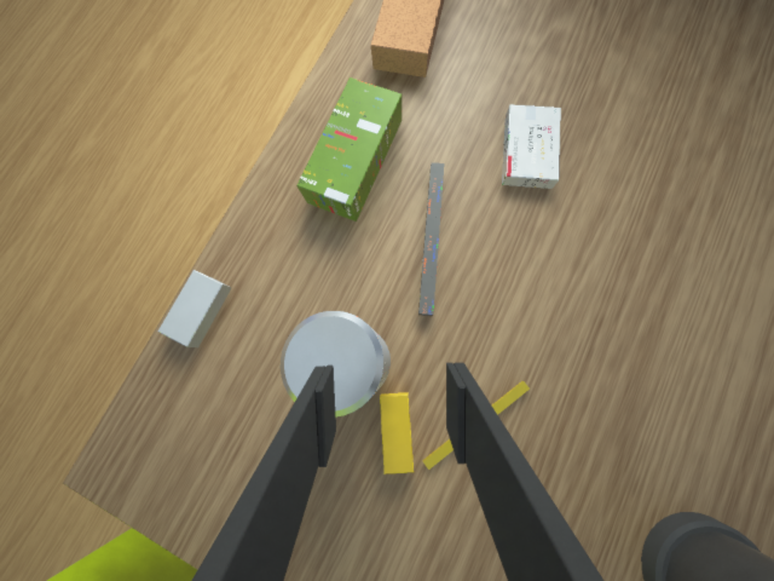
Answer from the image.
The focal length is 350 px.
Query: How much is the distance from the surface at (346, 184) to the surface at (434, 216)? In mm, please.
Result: About 91 mm
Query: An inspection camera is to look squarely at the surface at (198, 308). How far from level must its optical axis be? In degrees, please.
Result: About 89 degrees
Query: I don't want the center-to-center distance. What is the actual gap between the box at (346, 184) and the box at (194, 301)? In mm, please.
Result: About 117 mm
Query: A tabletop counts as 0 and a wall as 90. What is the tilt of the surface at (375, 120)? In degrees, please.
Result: About 0 degrees
